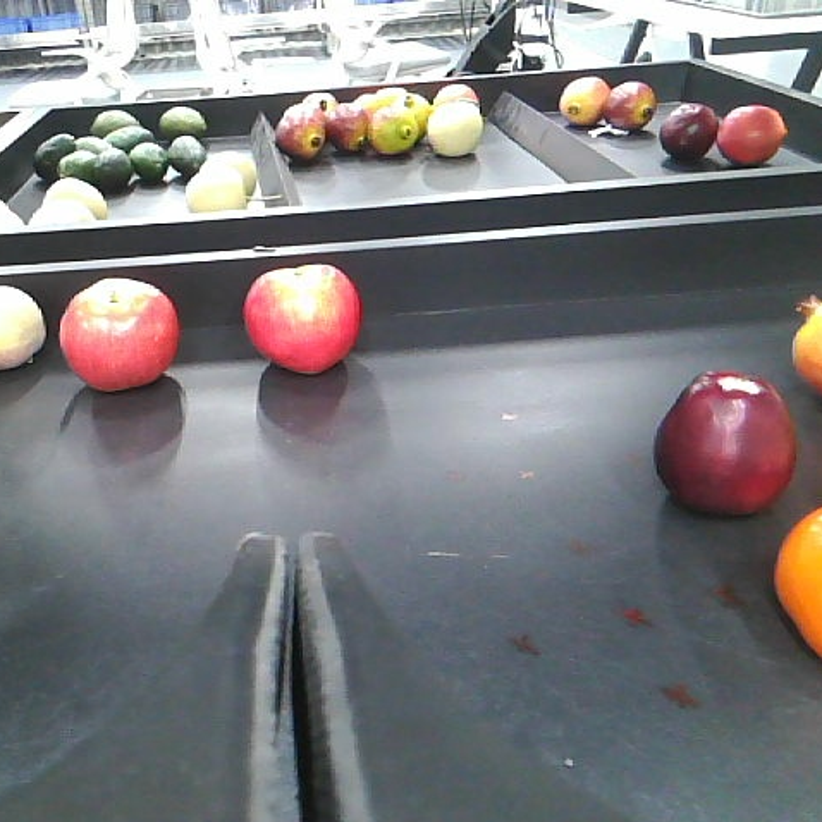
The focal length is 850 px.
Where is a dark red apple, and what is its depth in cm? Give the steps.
Position in the image: (724, 441)
Edges: (725, 372), (725, 515)
Size in pixels = 515 − 372 = 143 px
True size ≈ 8.5 cm
Depth = focal length × true size / size in pixels = 850 × 8.5 / 143 = 50.5 cm
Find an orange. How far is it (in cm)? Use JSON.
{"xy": [819, 587], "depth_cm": 40.9}
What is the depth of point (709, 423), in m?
0.50
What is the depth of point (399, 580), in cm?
50.1
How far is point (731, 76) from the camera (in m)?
1.38
